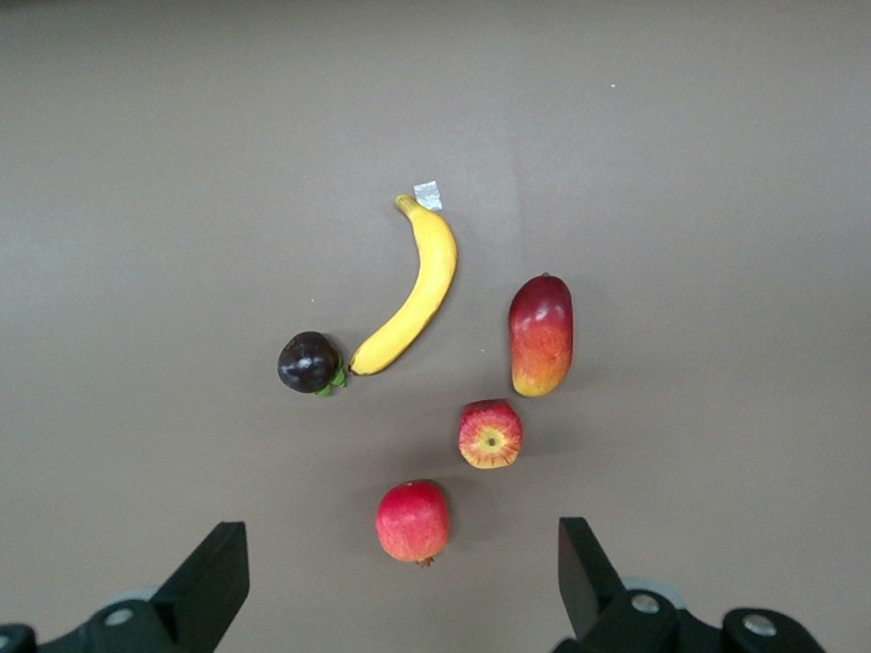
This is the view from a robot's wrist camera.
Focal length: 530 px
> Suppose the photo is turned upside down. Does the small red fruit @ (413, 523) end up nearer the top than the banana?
yes
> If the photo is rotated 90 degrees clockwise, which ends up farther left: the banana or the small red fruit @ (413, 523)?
the small red fruit
